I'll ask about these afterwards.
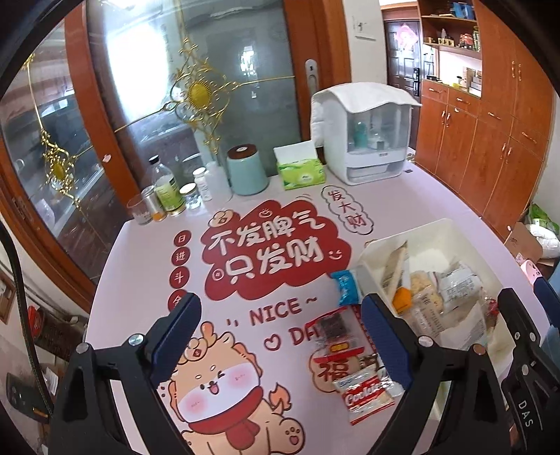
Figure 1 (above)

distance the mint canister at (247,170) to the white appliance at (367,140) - 35cm
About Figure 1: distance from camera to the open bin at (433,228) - 36cm
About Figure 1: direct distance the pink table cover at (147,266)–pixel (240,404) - 41cm
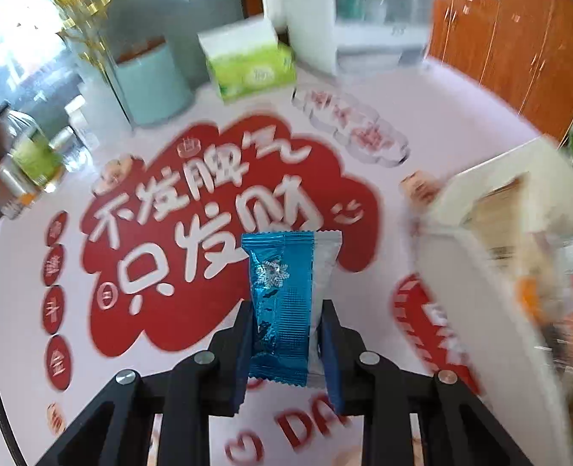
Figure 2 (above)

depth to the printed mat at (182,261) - 23cm
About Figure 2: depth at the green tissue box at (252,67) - 35cm
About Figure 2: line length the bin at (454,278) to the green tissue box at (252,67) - 39cm
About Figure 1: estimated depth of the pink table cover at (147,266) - 49cm
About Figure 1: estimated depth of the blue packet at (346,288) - 36cm
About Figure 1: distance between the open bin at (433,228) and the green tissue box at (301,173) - 39cm
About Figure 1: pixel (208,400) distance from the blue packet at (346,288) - 31cm
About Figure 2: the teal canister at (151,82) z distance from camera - 31cm
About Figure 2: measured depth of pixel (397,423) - 5cm
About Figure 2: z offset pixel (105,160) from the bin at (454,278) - 21cm
